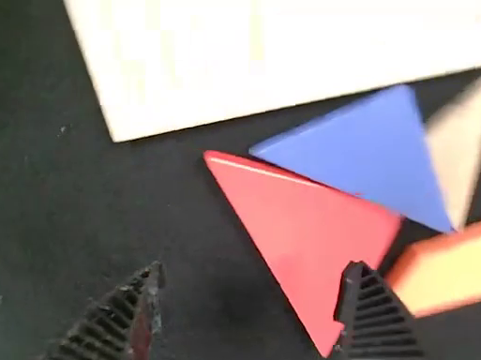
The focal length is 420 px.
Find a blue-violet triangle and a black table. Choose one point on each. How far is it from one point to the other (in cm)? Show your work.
Blue-violet triangle: pixel (365, 151), depth: about 13.5 cm
Black table: pixel (19, 187), depth: about 15.1 cm
Gap in the image plane: about 11.6 cm
Depth gap = 15.1 - 13.5 = 1.6 cm
Total distance = sqrt(gap in the image plane^2 + depth gap^2) = sqrt(11.6^2 + 1.6^2) = 11.7 cm
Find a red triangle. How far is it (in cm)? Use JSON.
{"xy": [318, 235], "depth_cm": 15.2}
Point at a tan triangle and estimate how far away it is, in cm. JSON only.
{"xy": [458, 141], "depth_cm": 13.5}
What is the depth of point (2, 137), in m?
0.142
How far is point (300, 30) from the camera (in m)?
0.124
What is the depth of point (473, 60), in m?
0.126
